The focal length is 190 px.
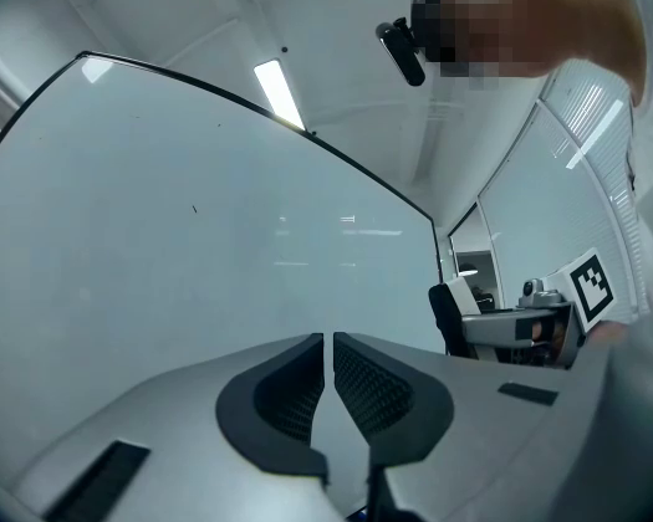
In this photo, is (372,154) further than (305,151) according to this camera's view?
Yes

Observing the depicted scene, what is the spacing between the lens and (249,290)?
224mm

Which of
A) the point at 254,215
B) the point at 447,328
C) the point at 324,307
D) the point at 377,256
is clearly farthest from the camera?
the point at 377,256

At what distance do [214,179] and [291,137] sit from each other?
18.7 centimetres

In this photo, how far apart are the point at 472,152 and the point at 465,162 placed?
15.1 centimetres

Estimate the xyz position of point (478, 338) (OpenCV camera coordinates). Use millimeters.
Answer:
(133, 71, 134)

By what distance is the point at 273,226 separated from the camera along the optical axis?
0.262m

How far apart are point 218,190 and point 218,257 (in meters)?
0.091

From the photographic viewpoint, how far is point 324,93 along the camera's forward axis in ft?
4.819

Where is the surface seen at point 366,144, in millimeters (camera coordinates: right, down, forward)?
(516, -1501, 2135)

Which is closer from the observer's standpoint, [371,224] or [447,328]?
[447,328]

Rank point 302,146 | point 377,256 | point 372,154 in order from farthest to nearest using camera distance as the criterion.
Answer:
point 372,154
point 377,256
point 302,146

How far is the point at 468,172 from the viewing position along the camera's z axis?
59.30 inches

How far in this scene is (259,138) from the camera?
273mm

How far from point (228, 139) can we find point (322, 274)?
0.262 m

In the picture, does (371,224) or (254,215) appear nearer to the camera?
(254,215)

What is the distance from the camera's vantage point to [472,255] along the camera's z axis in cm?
190.0

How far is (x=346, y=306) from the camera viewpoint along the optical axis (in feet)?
1.047

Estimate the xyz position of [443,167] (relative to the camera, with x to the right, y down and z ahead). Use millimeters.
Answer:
(1533, -1208, 2035)

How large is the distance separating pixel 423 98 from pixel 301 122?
131.5 cm

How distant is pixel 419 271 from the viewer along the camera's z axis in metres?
0.528

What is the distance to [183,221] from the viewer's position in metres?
0.187

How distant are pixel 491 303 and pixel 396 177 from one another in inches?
88.50
